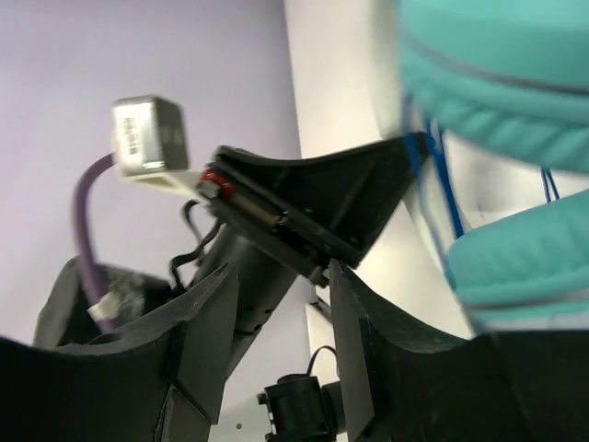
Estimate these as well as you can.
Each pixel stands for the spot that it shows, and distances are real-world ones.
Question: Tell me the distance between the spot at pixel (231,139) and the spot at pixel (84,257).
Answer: ~54.5 cm

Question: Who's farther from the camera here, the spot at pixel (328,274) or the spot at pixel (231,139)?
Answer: The spot at pixel (231,139)

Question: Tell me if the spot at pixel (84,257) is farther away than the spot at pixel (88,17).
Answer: No

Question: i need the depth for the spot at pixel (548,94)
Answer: ~7.8 cm

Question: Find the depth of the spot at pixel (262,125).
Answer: ~70.7 cm

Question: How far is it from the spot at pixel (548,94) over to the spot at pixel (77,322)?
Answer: ~20.4 cm

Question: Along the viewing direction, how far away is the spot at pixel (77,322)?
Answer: ~17.6 cm

